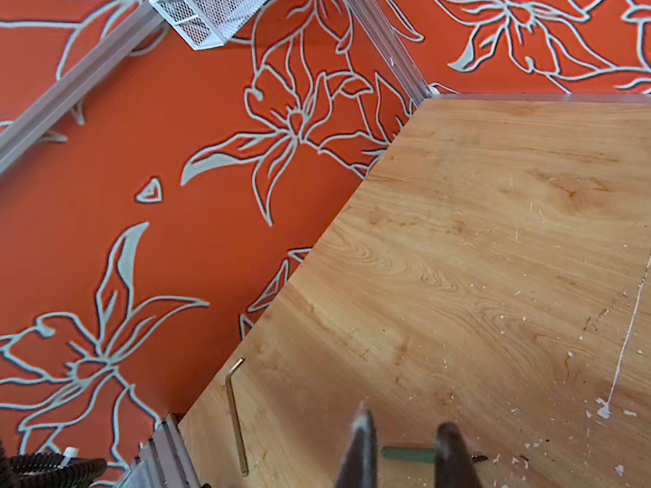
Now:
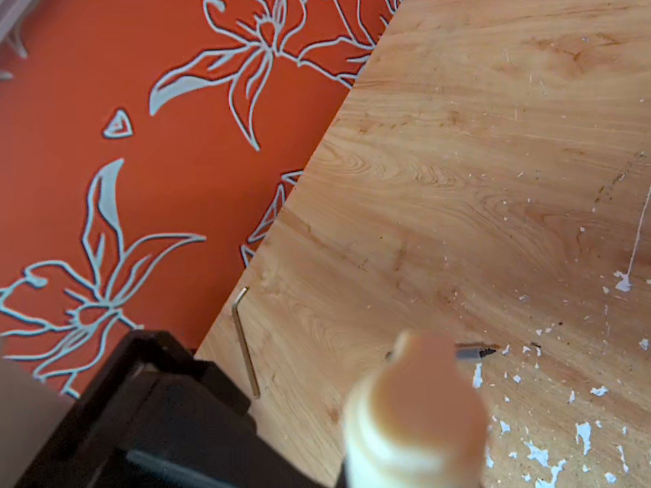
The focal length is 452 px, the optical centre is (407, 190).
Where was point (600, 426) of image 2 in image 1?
out of view
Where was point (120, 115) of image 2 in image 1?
[154, 183]
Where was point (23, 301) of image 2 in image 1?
[27, 349]
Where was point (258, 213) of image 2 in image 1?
[262, 284]
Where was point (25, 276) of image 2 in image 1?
[36, 325]
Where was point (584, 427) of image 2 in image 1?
out of view
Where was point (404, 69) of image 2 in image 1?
[416, 172]
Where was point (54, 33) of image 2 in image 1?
[112, 106]
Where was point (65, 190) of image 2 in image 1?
[90, 247]
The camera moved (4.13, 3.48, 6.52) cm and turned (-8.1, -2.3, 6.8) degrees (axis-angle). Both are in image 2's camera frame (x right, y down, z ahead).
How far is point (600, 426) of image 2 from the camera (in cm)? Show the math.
In image 1: out of view, so can't triangulate
Depth ≈ 31.1 cm
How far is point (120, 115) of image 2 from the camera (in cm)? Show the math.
In image 1: (154, 183)
Lens distortion: small
With the camera's turn undone = (154, 183) rotated by (8.1, 2.3, -6.8) degrees = (173, 148)
Disparity in x = 173 − 120 = 53 px
Pixels from centre = 173 − 407 = -234 px
Depth = (focal length × move right − pixels from centre × move ahead) / disparity = (452 × 4.13 − (-234) × 6.52) / 53 = (1866.76 − (-1525.68)) / 53 = 3392.44 / 53 = 64.0 cm
